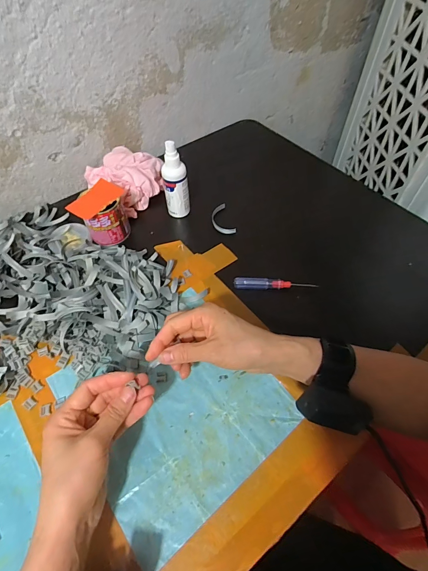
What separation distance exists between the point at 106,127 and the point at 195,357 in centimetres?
45.6

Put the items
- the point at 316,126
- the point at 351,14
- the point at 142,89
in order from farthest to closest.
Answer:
the point at 316,126 > the point at 351,14 > the point at 142,89

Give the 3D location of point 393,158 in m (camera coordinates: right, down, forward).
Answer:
(0.406, -0.287, 0.705)

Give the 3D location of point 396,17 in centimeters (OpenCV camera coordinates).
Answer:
(37.9, -55.8, 64.9)

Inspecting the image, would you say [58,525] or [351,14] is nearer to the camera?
[58,525]

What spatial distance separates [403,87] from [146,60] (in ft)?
1.720

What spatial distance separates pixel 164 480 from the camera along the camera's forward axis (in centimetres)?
32.4

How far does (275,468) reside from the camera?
329mm

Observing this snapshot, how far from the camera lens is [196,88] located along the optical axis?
0.612 meters

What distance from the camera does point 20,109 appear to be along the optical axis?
0.460 metres

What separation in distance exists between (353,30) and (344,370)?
34.64 inches

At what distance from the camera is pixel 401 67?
2.127 feet

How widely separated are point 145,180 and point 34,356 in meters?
0.327

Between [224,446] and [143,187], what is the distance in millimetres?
424

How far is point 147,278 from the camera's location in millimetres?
438

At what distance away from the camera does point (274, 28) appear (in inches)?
25.14

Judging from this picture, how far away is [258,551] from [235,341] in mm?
197

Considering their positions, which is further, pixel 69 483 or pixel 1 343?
pixel 1 343

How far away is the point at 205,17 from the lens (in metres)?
0.538

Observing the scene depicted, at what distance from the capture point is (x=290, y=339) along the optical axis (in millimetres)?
330

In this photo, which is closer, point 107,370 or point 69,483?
point 69,483

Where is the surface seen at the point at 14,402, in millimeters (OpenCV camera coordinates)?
(-236, 139, 370)

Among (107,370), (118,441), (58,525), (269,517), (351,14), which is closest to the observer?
(58,525)
